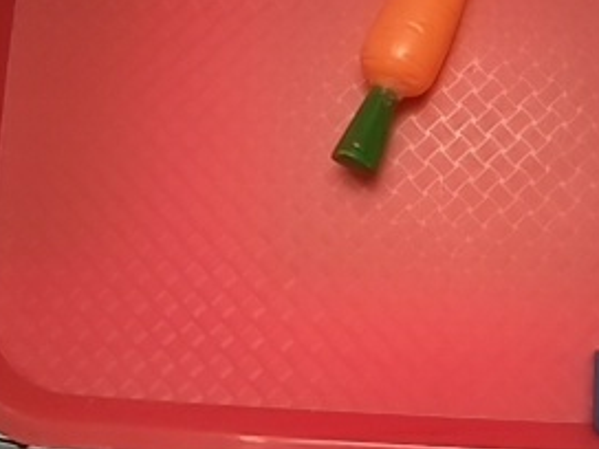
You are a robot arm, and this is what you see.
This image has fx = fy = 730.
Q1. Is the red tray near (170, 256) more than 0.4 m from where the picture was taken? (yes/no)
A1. No.

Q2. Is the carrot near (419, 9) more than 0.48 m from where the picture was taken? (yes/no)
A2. No.

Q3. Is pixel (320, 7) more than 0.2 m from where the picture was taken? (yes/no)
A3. Yes.

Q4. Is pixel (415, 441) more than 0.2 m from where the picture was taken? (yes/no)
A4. Yes.

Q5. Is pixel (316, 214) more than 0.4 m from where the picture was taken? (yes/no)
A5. No.

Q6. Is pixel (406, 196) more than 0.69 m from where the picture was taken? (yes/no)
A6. No.

